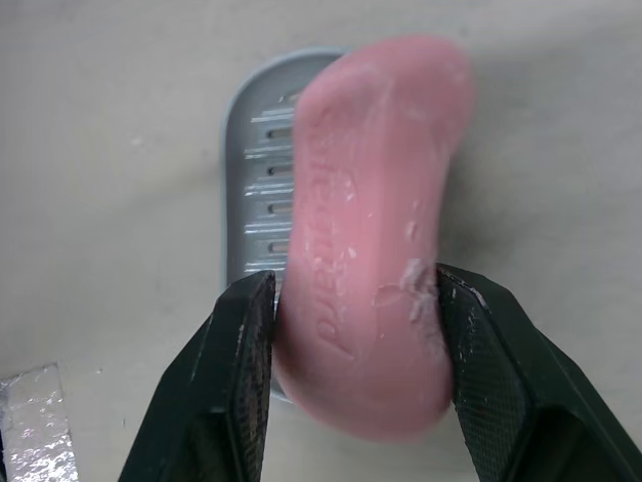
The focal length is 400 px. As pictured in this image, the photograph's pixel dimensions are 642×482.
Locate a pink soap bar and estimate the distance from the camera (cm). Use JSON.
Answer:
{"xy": [369, 262], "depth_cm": 8.0}

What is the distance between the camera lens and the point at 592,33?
0.11m

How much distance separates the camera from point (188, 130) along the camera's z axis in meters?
0.12

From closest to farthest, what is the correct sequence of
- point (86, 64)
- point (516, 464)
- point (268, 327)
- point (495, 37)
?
1. point (516, 464)
2. point (268, 327)
3. point (495, 37)
4. point (86, 64)

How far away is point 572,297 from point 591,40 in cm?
6.9

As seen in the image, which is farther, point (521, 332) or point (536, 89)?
point (536, 89)

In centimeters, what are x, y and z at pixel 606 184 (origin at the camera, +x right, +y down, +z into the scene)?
(7.3, -1.5, 10.2)

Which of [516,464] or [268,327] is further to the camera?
[268,327]

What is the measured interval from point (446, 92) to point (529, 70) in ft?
0.12

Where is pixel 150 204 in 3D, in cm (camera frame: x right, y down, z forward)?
(-5.3, -1.1, 12.3)

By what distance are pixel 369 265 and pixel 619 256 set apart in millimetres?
67

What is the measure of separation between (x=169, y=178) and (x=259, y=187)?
3.0 cm

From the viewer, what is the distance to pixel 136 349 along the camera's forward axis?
0.12 metres

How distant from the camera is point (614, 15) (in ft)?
0.35

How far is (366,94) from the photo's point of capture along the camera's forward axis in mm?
80

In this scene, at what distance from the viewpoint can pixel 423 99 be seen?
83 mm

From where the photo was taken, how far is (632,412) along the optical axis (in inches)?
3.59

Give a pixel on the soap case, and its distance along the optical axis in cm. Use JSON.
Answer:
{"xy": [254, 170], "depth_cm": 11.6}

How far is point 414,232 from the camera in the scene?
0.08 m
